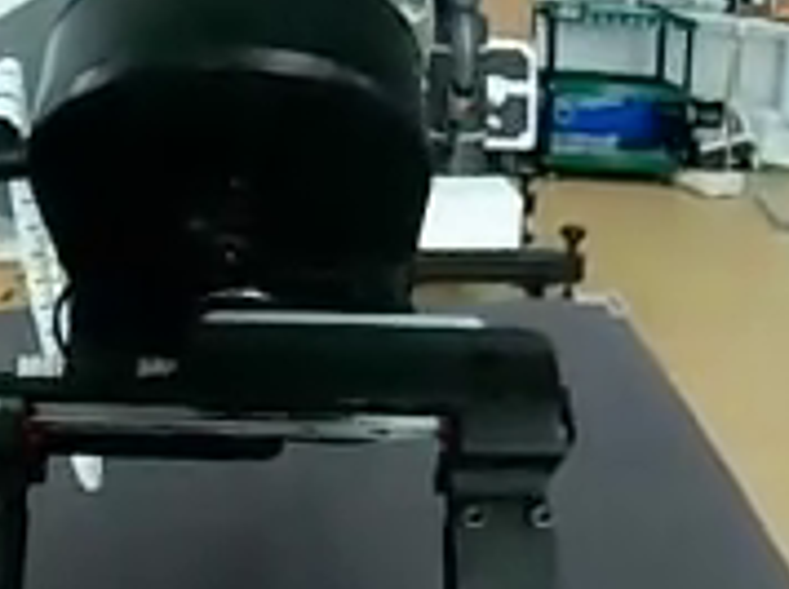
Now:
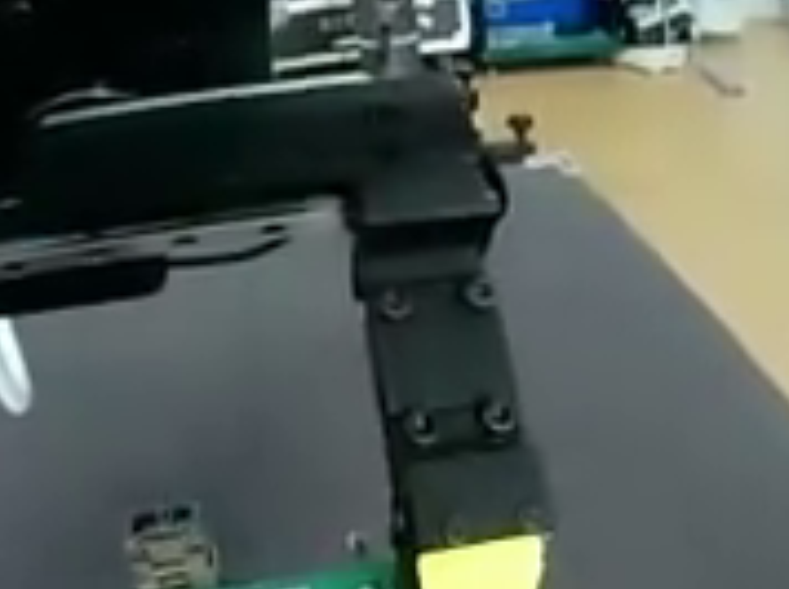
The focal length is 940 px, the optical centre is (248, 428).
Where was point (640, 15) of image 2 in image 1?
[704, 138]
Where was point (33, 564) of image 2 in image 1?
out of view
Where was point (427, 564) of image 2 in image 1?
out of view
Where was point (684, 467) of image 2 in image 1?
out of view
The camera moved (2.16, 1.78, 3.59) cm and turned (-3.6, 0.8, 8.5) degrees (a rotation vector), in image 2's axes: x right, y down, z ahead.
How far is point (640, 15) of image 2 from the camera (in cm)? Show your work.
Same point in image 1: (704, 138)
Lens distortion: too large to triangulate
Depth by eye ≈ 343.5 cm
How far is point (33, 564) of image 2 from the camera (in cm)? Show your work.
Same point in image 1: out of view, so can't triangulate
Depth by eye ≈ 41.5 cm
